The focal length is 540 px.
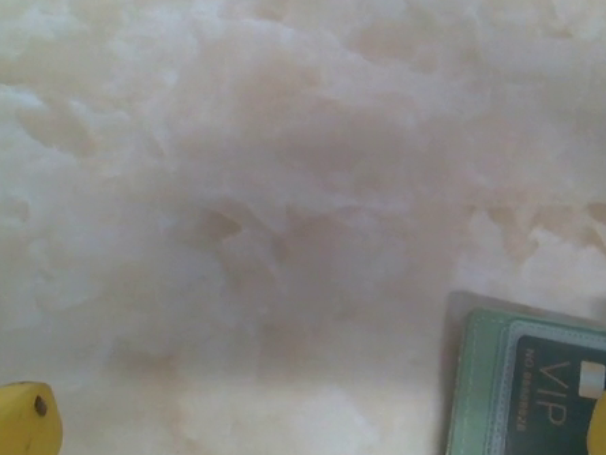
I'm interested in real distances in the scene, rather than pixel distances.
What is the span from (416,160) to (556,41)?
74 mm

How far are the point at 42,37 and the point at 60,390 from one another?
0.120 m

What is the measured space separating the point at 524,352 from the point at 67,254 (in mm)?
153

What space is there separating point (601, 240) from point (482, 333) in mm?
55

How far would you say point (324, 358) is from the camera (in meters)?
0.173

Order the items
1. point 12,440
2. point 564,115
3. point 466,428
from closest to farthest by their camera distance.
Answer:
1. point 12,440
2. point 466,428
3. point 564,115

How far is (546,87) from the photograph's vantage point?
0.635ft

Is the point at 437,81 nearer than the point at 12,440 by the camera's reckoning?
No

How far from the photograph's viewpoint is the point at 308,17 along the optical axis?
0.195m

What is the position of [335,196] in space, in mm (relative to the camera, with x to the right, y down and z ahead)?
(11, -11, 183)

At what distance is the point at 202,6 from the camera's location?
194 millimetres

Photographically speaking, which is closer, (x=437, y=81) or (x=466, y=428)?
(x=466, y=428)

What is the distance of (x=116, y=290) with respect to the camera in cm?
17.5

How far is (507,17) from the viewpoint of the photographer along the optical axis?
0.650 ft

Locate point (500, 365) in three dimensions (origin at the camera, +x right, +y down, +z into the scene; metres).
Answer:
(0.065, 0.045, 0.175)

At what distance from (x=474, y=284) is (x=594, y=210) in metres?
0.052

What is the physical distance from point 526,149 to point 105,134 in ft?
0.484

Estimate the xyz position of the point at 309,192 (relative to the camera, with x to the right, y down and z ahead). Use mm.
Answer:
(3, -12, 183)

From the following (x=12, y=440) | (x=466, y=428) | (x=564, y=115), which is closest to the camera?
(x=12, y=440)

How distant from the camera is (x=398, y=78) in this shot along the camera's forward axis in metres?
0.192

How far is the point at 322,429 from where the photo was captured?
0.170 metres

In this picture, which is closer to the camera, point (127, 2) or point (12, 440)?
point (12, 440)

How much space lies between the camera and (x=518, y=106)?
0.629 ft
